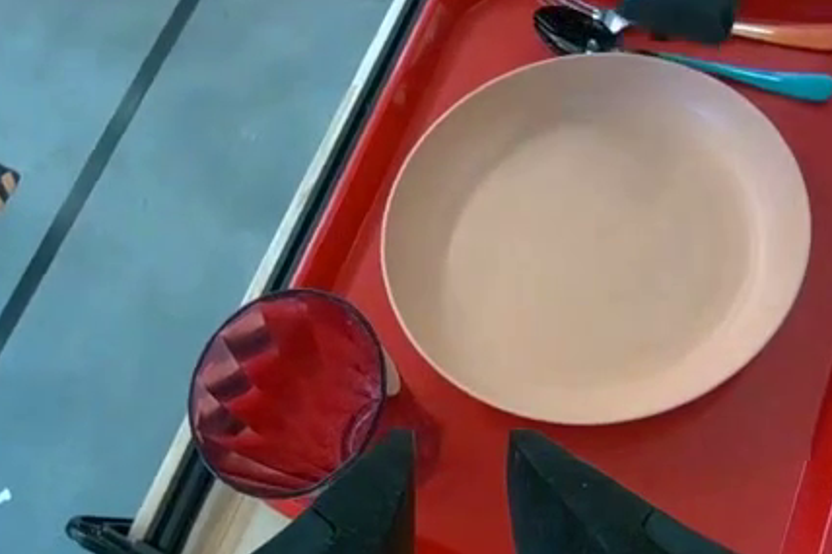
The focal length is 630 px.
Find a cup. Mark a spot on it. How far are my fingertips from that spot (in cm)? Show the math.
Where the fingertips would meet: pixel (468, 459), depth: about 11.0 cm
Cup: pixel (286, 391), depth: about 30.1 cm
Ahead = object depth - fingertip depth = 30.1 - 11.0 = 19.1 cm
Right of the fingertips: about -6.9 cm
Down from the fingertips: about 0.1 cm
Distance = sqrt(ahead^2 + right^2 + down^2) = sqrt(19.1^2 + (-6.9)^2 + 0.1^2) = 20.3 cm
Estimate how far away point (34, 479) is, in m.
1.51
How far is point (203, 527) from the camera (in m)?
0.43
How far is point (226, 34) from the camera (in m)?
1.79
